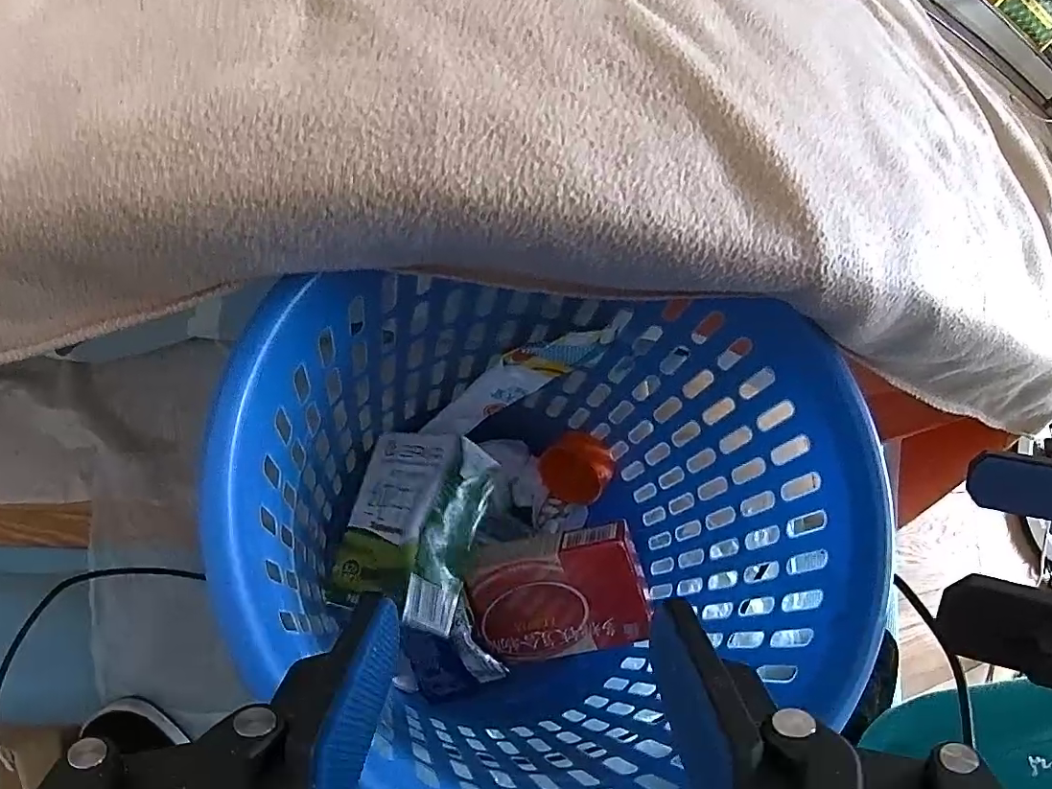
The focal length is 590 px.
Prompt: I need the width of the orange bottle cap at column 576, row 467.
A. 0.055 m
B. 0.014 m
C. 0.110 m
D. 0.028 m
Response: A.

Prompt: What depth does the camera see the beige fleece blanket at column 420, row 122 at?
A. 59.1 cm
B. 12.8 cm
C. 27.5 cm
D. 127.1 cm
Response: B.

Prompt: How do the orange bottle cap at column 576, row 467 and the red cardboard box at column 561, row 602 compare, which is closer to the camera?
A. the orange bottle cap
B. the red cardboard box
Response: B.

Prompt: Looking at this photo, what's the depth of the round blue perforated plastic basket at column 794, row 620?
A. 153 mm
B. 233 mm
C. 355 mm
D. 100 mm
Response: B.

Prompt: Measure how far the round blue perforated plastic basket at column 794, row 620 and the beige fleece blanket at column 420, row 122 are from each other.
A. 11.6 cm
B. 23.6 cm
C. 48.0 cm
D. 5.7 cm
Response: B.

